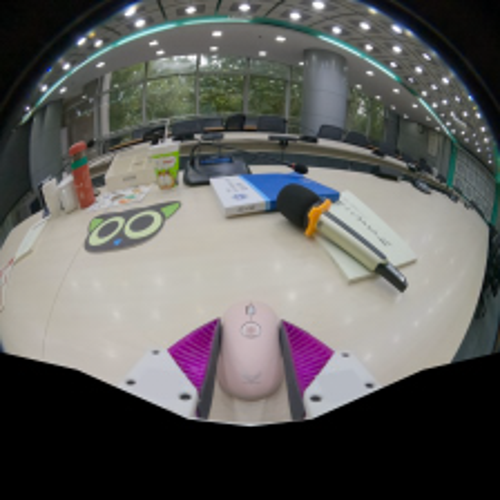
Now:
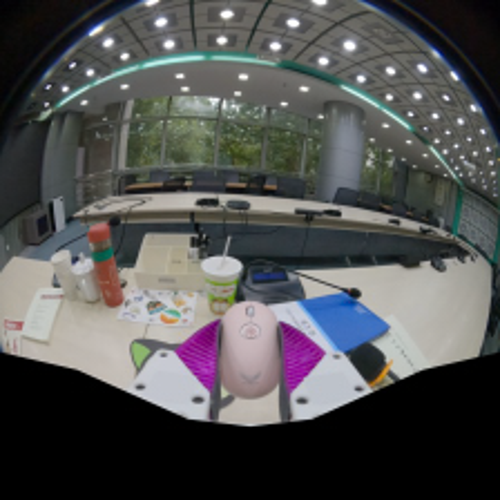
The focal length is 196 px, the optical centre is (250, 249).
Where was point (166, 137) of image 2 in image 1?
[146, 98]
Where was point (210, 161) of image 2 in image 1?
[192, 112]
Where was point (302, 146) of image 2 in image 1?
[285, 91]
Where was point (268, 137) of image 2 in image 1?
[252, 86]
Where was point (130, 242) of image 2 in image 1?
hidden
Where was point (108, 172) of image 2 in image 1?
[92, 142]
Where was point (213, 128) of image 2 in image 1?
[194, 83]
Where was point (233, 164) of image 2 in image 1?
[215, 112]
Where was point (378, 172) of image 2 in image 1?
[368, 119]
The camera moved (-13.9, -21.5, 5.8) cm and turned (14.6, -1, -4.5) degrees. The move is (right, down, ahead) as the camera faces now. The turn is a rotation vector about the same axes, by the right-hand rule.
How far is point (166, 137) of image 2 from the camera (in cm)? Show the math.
Match in image 1: (146, 98)
Lens distortion: too large to triangulate
Depth ≈ 393.8 cm
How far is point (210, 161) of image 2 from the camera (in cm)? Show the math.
Match in image 1: (192, 112)
Lens distortion: too large to triangulate
Depth ≈ 450.1 cm
